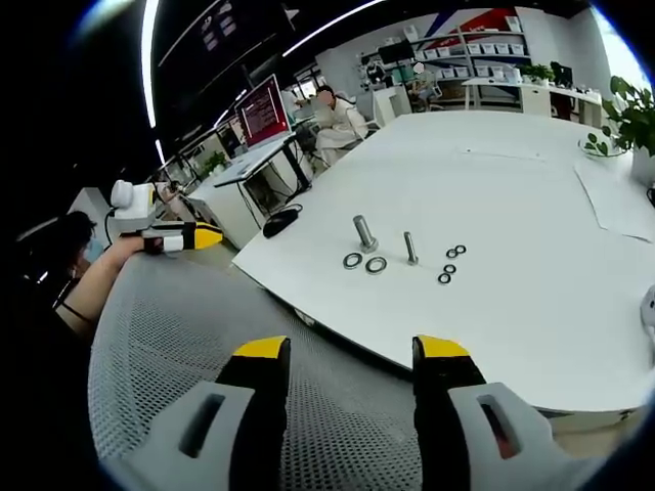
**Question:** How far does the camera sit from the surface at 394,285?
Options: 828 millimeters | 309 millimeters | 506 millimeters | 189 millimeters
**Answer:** 309 millimeters

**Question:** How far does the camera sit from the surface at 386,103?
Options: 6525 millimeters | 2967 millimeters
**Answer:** 2967 millimeters

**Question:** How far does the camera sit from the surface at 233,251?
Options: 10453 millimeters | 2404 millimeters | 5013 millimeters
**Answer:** 2404 millimeters

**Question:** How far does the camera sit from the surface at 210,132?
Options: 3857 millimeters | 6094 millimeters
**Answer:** 3857 millimeters

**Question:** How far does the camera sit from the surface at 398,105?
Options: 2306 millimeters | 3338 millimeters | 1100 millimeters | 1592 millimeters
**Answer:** 3338 millimeters

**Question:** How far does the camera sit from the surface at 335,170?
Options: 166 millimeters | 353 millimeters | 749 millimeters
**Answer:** 749 millimeters

